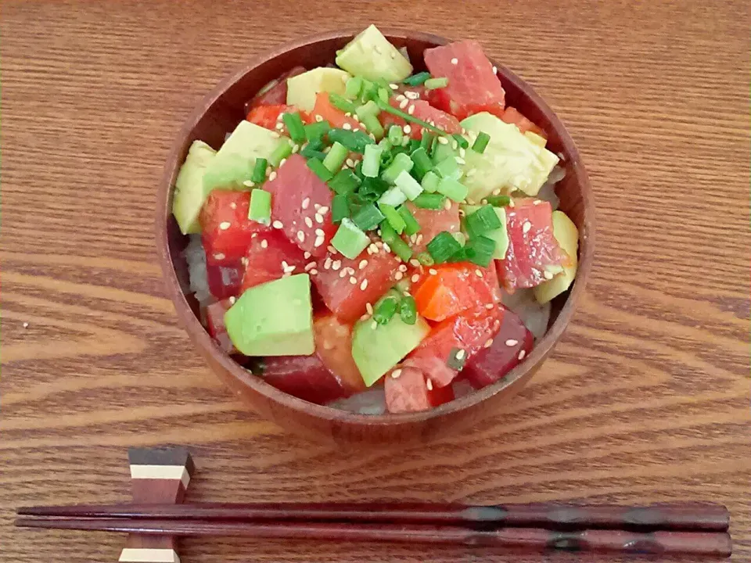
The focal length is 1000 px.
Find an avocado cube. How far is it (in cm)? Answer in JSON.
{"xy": [274, 318], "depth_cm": 28.9}
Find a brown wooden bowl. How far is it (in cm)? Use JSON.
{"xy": [325, 417], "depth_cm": 28.3}
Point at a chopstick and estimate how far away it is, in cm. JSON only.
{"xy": [421, 532], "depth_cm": 31.3}
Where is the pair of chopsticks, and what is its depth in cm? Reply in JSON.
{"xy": [421, 525], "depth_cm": 31.5}
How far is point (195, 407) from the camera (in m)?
0.340
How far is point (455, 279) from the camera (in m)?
0.293
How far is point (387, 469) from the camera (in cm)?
33.1
